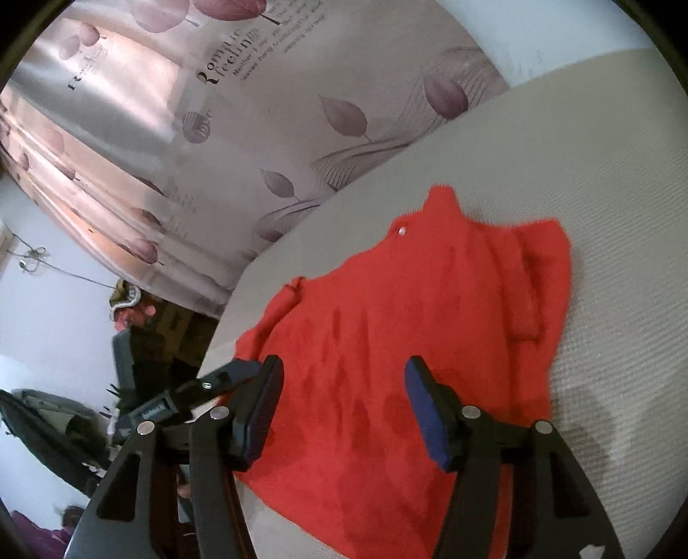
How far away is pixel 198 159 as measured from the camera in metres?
0.47

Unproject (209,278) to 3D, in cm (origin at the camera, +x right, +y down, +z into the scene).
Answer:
(-48.9, -4.4, 88.9)

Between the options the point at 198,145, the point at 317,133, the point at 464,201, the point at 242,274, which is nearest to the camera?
the point at 464,201

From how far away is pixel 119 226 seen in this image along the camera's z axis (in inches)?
27.87

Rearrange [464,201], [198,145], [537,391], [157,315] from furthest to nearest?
[157,315], [198,145], [464,201], [537,391]

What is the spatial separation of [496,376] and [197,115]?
1.968 ft

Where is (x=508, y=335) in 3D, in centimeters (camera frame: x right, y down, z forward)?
(8.1, 2.2, 11.1)

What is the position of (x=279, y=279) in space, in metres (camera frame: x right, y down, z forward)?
(-0.118, -0.020, 0.485)

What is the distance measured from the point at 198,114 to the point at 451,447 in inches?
23.60

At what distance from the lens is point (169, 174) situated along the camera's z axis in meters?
0.49

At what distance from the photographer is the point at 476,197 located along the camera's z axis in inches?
8.26

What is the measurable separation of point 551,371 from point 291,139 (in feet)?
1.48

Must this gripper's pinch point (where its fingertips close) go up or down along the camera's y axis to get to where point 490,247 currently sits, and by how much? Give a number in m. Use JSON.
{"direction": "up", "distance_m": 0.061}

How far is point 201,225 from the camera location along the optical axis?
25.81 inches

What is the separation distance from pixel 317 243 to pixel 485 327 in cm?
35.1

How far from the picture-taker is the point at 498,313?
0.374ft

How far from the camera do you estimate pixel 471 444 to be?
61 mm

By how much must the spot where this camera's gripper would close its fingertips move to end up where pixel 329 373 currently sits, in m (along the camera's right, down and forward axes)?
(-0.011, 0.026, 0.066)

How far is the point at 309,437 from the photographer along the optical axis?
0.18 meters

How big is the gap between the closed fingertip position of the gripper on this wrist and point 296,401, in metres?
0.11

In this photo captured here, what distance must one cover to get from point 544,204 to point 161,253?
105.2 centimetres

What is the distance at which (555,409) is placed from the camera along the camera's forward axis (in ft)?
0.29

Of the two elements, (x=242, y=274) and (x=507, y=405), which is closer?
(x=507, y=405)

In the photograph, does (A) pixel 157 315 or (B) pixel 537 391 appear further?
(A) pixel 157 315

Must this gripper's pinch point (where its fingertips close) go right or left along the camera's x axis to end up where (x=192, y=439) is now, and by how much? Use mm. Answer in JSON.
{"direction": "left", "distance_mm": 46}

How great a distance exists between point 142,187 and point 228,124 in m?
0.34
